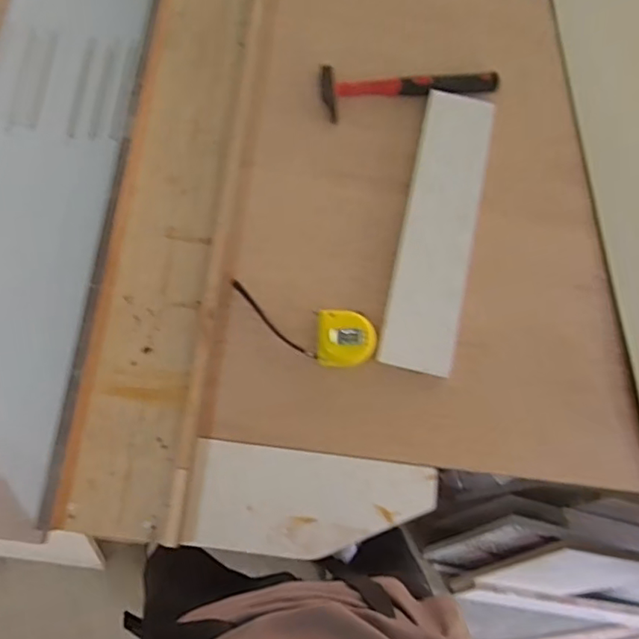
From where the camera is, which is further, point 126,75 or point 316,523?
point 126,75

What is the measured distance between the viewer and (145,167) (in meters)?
0.718

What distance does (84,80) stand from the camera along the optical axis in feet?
2.552

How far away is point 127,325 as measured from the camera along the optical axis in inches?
25.94

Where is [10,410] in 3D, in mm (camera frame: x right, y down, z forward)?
(-374, 111, 654)

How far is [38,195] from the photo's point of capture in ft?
2.357

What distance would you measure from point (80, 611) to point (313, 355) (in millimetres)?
1155

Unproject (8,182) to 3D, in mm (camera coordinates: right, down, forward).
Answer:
(-405, -177, 714)

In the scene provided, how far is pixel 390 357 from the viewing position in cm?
69.5

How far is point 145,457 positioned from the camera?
2.075 ft

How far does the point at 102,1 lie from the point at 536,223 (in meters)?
0.693

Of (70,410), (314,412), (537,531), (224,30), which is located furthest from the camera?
(537,531)

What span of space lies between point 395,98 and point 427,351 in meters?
0.375

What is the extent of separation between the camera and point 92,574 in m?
1.400

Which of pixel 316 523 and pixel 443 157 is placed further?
pixel 443 157

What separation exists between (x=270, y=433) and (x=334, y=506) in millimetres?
113

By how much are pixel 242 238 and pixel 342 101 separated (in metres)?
0.251

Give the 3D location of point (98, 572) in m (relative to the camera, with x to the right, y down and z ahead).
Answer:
(-0.571, 0.654, 1.400)

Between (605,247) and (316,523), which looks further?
(605,247)

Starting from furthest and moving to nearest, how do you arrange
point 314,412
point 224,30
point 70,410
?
point 224,30
point 314,412
point 70,410

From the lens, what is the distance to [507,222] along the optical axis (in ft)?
2.665

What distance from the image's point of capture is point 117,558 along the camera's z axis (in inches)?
55.36

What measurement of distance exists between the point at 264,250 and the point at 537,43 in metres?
0.519
